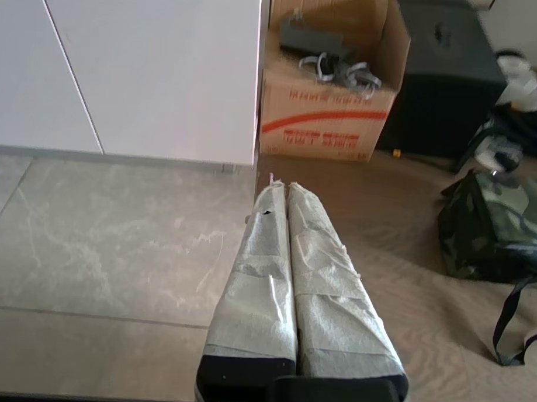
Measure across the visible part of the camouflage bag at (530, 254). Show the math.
Real size ≈ 34.1 cm
Edge pixels: (530, 178), (530, 344)
Apparent size = 344 − 178 = 166 px
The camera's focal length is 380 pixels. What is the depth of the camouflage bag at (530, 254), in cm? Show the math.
Distance from the camera = focal length × real size / apparent size = 380 × 34.1 / 166 = 78.1 cm
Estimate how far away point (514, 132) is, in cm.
107.2
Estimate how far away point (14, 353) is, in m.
0.699
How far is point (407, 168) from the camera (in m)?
1.032
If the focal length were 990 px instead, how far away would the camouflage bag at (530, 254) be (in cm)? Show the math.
Distance from the camera = focal length × real size / apparent size = 990 × 34.1 / 166 = 203.4 cm
